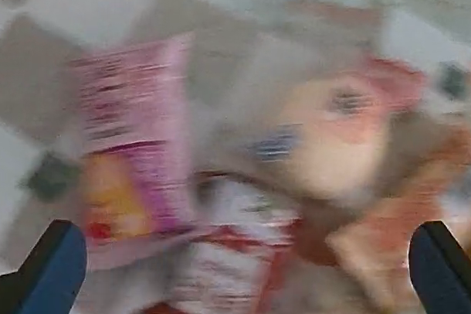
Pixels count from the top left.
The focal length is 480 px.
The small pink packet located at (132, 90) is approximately 4.6 centimetres in width.
